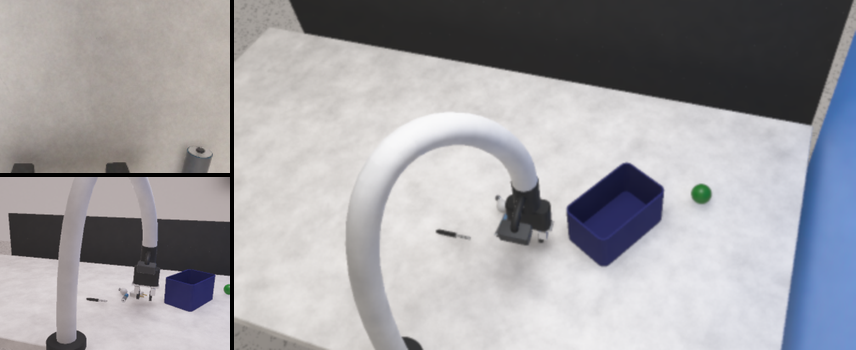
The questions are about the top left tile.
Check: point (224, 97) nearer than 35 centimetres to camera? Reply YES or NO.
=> YES
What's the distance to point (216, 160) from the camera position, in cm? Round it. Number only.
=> 16
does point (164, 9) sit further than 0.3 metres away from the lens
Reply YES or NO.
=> NO
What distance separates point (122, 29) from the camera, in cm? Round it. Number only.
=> 13
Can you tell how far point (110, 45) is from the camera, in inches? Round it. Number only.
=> 5
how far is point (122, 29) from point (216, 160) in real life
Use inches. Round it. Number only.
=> 4
